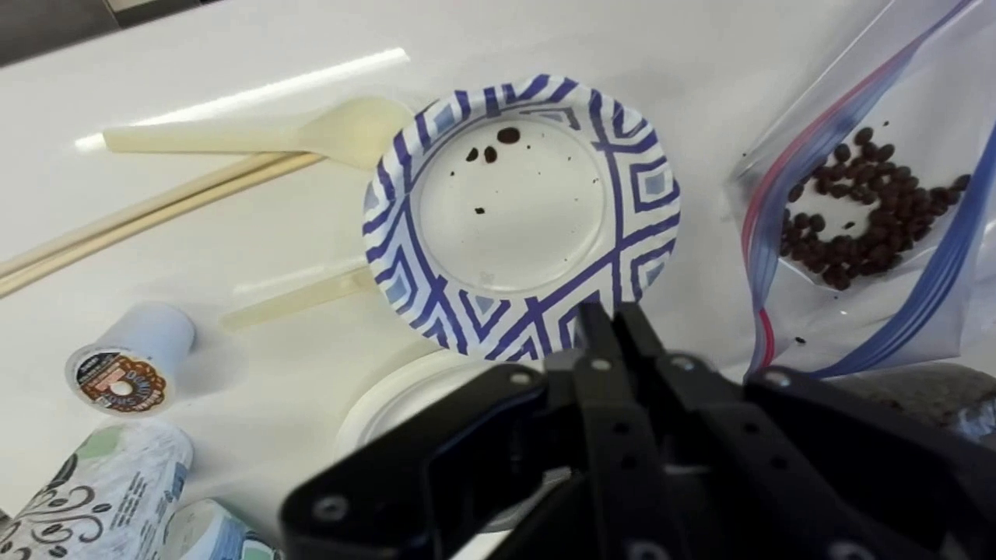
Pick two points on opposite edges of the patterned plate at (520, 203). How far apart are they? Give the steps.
Actual size ≈ 14.5 cm
Opposite edges: (390, 302), (648, 123)
Size in pixels = sqrt((648 - 390)^2 + (302 - 123)^2) = 314 px
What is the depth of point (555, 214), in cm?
30.4
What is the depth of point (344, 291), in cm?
31.9
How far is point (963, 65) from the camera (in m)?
0.280
